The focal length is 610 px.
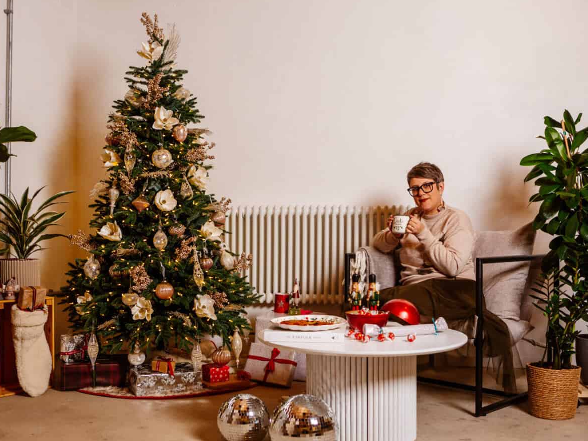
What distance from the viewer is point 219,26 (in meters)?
4.50

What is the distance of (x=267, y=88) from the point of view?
444cm

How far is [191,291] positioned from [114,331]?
0.48m

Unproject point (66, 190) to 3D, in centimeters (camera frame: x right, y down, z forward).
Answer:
(-168, -22, 450)

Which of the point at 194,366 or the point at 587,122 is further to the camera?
the point at 587,122

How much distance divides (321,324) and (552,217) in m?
1.85

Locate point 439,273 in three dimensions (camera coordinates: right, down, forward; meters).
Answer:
(0.80, 0.30, 3.42)

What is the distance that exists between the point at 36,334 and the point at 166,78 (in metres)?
1.62

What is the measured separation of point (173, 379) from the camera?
3.31 meters

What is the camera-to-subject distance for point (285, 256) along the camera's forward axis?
430 cm

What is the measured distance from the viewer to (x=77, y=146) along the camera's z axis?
183 inches

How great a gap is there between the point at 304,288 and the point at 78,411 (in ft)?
5.81

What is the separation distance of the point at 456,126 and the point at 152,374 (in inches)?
99.8

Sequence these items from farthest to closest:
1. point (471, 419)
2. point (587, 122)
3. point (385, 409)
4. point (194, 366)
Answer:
point (587, 122)
point (194, 366)
point (471, 419)
point (385, 409)

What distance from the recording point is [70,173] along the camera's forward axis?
4566 millimetres

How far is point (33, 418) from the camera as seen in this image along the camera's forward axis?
285 cm

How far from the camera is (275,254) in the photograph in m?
4.29

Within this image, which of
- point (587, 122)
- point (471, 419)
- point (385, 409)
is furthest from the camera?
point (587, 122)

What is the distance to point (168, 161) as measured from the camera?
3.45 meters

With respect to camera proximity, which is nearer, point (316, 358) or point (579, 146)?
point (316, 358)

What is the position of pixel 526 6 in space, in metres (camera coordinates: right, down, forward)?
(1.54, -1.42, 4.12)

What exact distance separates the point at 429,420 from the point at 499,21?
271cm

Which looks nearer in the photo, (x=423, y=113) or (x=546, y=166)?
(x=546, y=166)
